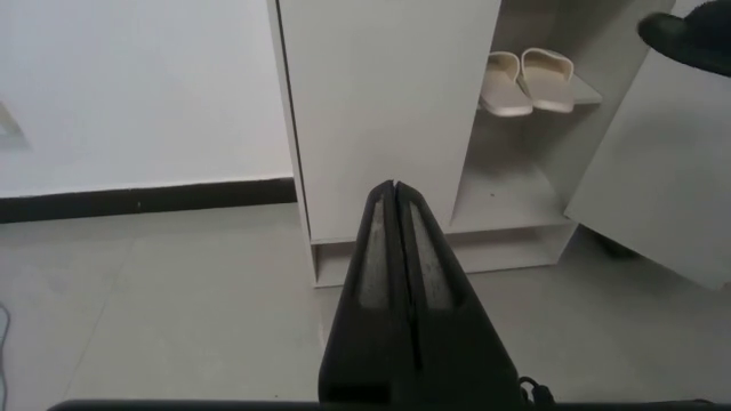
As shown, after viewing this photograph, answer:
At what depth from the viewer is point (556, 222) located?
2.588 ft

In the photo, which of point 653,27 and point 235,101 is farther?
point 235,101

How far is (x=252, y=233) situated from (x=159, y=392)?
1.338 ft

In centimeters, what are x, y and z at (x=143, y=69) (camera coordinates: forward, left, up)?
(76.6, 45.3, 28.9)

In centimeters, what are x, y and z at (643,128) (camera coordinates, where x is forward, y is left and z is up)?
(60.8, -45.4, 13.3)

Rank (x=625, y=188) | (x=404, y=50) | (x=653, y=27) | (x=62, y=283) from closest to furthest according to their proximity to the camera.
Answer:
(x=653, y=27) < (x=404, y=50) < (x=625, y=188) < (x=62, y=283)

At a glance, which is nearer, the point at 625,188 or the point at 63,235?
the point at 625,188

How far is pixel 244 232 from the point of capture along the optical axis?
965 millimetres

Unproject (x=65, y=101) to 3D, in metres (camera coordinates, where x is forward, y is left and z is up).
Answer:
(0.791, 0.633, 0.231)

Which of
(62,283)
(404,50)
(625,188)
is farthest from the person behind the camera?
(62,283)

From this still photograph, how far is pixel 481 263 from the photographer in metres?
0.89

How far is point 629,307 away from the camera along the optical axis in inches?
32.87

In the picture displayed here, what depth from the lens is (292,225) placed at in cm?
97.9

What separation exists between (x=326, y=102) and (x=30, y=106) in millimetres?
712

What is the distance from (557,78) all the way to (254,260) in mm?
751

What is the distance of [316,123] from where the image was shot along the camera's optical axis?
53.7 centimetres

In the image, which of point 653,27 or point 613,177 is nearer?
point 653,27

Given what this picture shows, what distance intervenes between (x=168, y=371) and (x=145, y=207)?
472 mm

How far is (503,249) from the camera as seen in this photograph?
90.5 centimetres

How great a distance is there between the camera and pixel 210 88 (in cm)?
81.1

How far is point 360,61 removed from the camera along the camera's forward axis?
0.48m

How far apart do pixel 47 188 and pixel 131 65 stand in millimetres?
438

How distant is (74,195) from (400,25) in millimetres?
938
